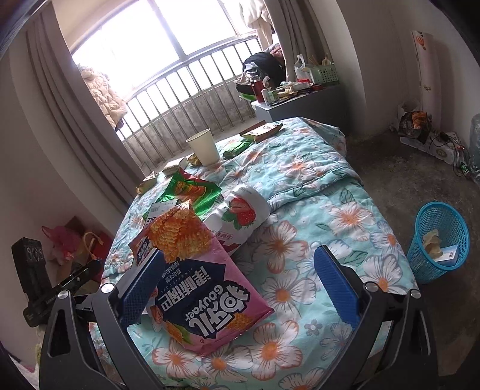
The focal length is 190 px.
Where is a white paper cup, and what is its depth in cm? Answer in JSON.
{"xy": [204, 147], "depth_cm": 45.0}
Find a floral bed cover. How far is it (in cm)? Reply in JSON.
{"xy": [330, 216], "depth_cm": 22.9}
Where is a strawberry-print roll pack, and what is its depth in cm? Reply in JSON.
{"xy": [240, 213], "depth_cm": 23.2}
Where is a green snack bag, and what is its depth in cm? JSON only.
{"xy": [192, 189], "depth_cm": 41.1}
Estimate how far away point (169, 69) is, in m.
1.723
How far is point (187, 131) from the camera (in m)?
2.249
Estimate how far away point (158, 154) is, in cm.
235.9
